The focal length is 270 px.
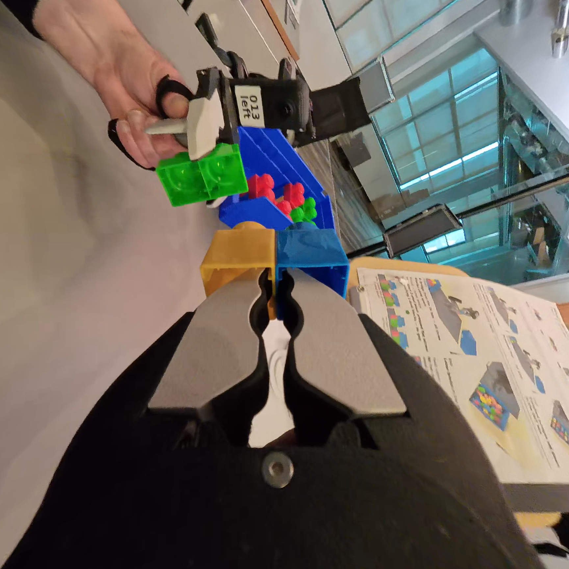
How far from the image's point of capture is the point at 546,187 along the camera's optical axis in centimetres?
160.4

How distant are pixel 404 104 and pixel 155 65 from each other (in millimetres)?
6092

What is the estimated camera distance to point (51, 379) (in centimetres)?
20.6

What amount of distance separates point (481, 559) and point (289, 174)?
638mm

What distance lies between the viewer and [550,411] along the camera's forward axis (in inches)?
14.55

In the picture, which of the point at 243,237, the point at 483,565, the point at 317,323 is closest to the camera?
the point at 483,565

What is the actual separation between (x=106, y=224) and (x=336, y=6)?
5.514 m

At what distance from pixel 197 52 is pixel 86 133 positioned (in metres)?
0.405

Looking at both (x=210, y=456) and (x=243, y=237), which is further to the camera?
(x=243, y=237)

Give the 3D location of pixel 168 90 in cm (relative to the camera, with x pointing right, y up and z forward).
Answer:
(-9.5, 15.7, 21.2)

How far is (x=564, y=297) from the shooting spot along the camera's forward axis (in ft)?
10.510

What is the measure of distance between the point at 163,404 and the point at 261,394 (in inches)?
0.98

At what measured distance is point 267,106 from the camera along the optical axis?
285 millimetres

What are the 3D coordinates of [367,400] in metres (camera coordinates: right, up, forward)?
(0.021, -0.029, 0.068)

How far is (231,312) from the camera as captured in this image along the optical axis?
0.095 m

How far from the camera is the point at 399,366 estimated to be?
0.077 metres

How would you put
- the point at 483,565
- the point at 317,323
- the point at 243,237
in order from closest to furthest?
the point at 483,565 → the point at 317,323 → the point at 243,237

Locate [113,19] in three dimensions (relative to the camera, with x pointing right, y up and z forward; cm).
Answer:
(-16.1, 24.7, 24.2)

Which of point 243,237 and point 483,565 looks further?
point 243,237

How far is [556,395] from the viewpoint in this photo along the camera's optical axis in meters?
0.391

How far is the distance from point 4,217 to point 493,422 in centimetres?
55.7

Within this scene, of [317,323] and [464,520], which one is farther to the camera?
[317,323]

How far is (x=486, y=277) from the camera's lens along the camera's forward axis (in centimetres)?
508.0
